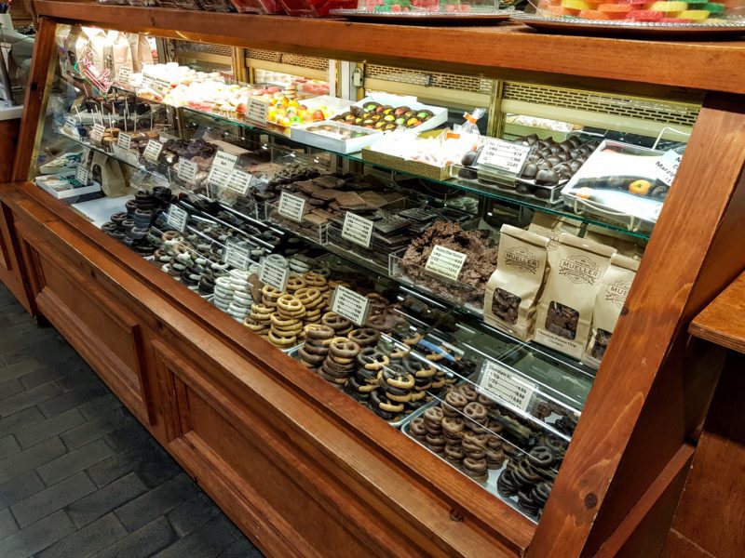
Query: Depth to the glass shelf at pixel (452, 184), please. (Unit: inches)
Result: about 81.2 inches
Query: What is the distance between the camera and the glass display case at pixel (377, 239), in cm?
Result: about 224.0 centimeters
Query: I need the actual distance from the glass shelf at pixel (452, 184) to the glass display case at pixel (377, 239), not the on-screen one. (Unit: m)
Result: about 0.299 meters
